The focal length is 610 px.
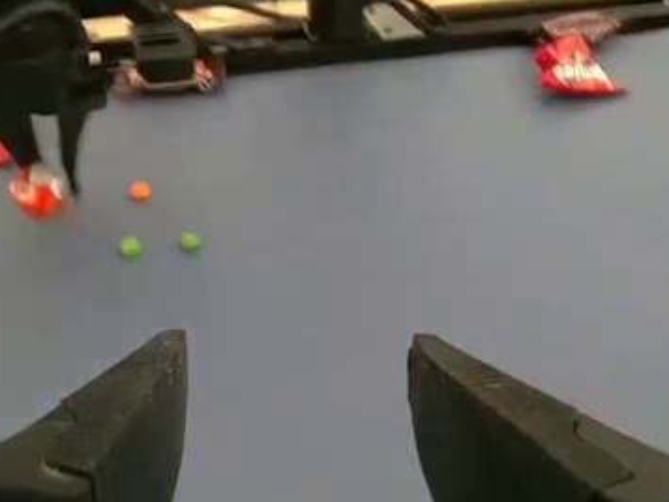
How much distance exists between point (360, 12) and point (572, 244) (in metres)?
0.297

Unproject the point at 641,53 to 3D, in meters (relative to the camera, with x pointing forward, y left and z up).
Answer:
(0.596, -0.277, 0.181)

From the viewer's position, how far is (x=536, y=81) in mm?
548

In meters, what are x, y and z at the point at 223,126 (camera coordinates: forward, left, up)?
(0.480, 0.089, 0.100)

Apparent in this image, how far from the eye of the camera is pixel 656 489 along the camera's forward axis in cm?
6.2

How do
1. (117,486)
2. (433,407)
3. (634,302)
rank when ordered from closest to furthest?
(117,486) → (433,407) → (634,302)

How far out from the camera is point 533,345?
0.323 meters

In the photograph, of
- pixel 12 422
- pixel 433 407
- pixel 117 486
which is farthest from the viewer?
pixel 12 422

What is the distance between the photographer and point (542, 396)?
0.085 m

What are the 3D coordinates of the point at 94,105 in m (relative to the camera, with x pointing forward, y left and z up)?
(0.323, 0.134, 0.081)

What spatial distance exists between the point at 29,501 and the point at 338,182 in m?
0.391

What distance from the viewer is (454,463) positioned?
0.090m

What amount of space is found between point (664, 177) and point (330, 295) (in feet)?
0.837

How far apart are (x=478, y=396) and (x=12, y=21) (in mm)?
279

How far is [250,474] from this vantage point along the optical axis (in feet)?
0.848

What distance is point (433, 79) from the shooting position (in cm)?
54.9

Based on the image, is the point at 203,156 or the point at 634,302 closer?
the point at 634,302

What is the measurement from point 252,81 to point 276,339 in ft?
1.000

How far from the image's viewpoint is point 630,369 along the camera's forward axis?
314mm

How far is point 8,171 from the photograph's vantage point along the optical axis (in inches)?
16.68

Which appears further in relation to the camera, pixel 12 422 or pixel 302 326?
pixel 302 326

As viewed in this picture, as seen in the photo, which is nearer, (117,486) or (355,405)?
(117,486)

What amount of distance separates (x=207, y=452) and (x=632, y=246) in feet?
0.907
